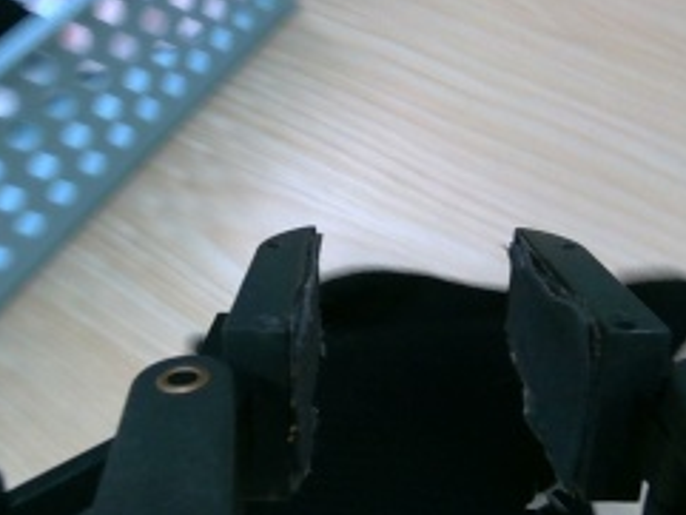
Q: Which of point x=488, y=308 or point x=325, y=55 is the shorter distance from the camera?
A) point x=488, y=308
B) point x=325, y=55
A: A
Q: From the camera's viewpoint, is point x=388, y=300 closer in than point x=220, y=402?
A) No
B) Yes
A: A
Q: whats closer to the camera point x=559, y=32 or point x=200, y=189
A) point x=200, y=189
B) point x=559, y=32
A: A
